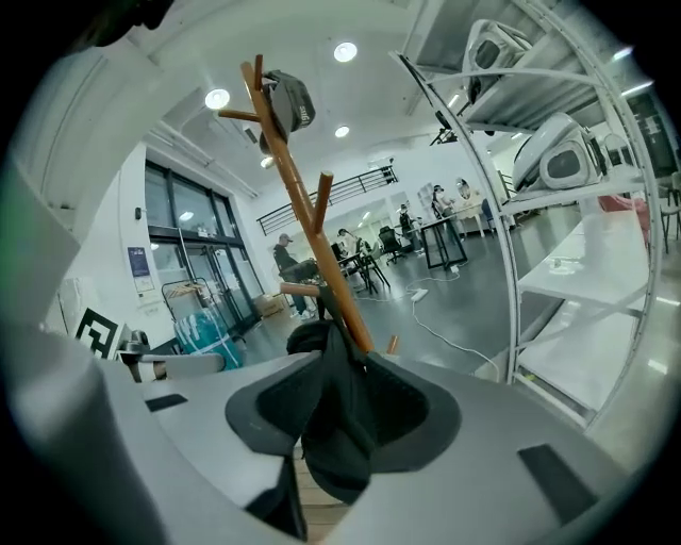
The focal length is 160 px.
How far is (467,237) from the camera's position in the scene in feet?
10.90

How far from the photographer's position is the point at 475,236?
315.9cm

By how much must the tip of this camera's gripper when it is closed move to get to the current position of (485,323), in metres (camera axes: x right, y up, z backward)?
(1.010, -0.300, -0.779)

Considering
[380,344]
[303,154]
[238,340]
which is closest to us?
[380,344]

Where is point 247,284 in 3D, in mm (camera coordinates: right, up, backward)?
(-2811, -335, -4237)

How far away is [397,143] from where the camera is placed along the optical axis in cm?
530.1

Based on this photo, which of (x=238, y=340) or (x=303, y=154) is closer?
(x=238, y=340)

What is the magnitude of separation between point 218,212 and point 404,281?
523.8 centimetres

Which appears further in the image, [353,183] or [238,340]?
[353,183]

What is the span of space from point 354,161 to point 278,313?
19.695ft

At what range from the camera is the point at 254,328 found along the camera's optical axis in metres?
3.52

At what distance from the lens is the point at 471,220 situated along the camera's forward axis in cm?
316.8

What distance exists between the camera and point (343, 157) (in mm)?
5345

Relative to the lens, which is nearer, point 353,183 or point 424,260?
point 424,260

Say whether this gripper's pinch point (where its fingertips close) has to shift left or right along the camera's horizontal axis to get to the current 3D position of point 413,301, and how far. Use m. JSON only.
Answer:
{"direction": "right", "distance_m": 0.810}

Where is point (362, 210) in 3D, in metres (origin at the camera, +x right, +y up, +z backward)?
(0.673, 2.314, -5.616)

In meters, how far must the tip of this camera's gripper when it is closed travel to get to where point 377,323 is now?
1.68

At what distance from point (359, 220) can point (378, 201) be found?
104.6 centimetres

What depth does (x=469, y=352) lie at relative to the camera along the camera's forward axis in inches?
29.45

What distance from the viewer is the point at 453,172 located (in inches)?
128.00

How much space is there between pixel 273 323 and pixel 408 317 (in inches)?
119.76

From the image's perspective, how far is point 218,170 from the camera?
11.276 ft

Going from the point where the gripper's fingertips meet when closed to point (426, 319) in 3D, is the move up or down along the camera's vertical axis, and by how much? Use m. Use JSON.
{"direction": "down", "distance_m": 0.367}

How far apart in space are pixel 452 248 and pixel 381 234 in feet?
7.52

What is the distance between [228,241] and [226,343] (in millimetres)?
3367

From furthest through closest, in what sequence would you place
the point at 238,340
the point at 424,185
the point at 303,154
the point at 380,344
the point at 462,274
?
the point at 303,154
the point at 424,185
the point at 238,340
the point at 462,274
the point at 380,344

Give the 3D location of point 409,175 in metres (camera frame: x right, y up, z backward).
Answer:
(2.190, 3.305, -4.671)
